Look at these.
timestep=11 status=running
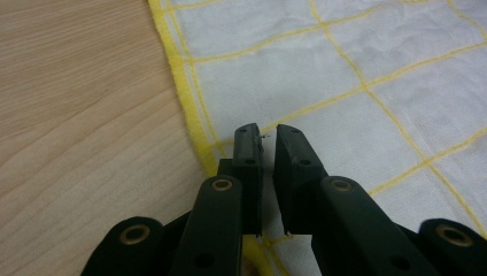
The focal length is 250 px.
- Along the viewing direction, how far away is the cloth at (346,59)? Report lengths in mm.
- The camera is 144 millimeters from the cloth at (346,59).
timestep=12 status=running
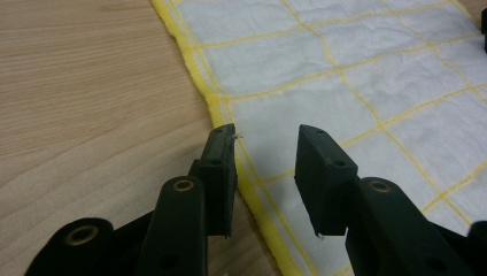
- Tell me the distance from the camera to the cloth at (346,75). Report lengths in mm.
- Approximately 167 millimeters.
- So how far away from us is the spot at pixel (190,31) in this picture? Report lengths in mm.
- Approximately 165 millimeters.
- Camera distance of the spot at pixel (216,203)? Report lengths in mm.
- Estimated at 76 millimeters.
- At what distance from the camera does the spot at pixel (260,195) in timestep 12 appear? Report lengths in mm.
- Roughly 117 millimeters from the viewpoint.
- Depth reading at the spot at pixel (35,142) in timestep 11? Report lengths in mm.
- I'd estimate 113 millimeters.
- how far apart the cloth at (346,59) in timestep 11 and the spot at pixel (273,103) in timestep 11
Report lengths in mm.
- Somewhere around 55 millimeters.
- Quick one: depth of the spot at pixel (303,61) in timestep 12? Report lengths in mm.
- I'd say 167 millimeters.
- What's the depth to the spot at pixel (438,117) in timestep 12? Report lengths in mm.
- Around 161 millimeters.
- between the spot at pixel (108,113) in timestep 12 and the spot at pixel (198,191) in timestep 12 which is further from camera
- The spot at pixel (108,113) in timestep 12 is farther.
